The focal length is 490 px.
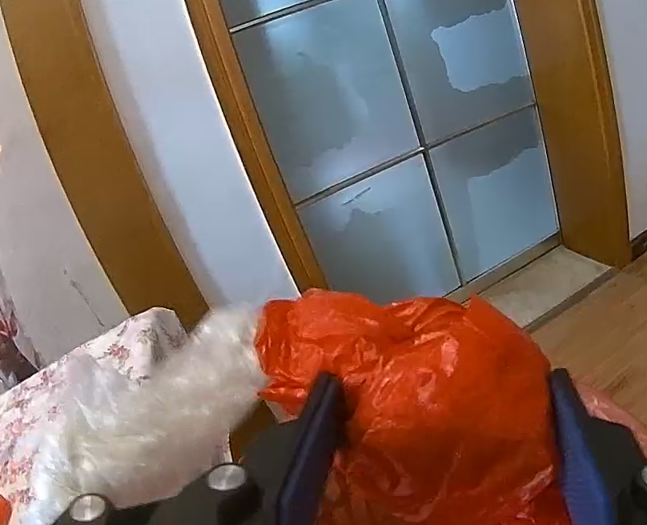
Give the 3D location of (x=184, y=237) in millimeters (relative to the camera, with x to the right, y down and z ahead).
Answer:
(-294, -52, 1005)

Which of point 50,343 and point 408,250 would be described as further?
point 408,250

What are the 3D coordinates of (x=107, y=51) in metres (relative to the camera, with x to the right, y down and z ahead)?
(-0.444, -0.398, 0.836)

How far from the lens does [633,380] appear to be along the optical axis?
3.453 feet

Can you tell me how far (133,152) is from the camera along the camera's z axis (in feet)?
2.966

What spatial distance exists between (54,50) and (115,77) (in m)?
0.147

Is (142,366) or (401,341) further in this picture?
(142,366)

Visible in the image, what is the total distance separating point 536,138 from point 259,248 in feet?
3.472

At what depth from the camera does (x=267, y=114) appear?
1.273m

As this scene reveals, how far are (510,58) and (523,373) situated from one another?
1.577 metres

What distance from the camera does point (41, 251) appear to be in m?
0.904

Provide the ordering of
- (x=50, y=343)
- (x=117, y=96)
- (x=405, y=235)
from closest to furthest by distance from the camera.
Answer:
(x=117, y=96)
(x=50, y=343)
(x=405, y=235)

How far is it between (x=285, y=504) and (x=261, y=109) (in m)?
1.278

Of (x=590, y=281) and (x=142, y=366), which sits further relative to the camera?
(x=590, y=281)

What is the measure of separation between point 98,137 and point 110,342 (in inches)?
19.31

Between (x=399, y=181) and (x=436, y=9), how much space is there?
537mm

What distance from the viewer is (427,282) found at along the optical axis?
5.224ft

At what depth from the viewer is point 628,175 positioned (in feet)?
4.410

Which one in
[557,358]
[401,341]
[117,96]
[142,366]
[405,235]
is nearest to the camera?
[401,341]

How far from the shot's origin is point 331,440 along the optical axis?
0.104 meters

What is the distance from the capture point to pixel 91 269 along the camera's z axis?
37.42 inches

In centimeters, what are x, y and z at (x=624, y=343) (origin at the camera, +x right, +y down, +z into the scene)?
(82.7, 23.4, 117.4)

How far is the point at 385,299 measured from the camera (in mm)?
1565
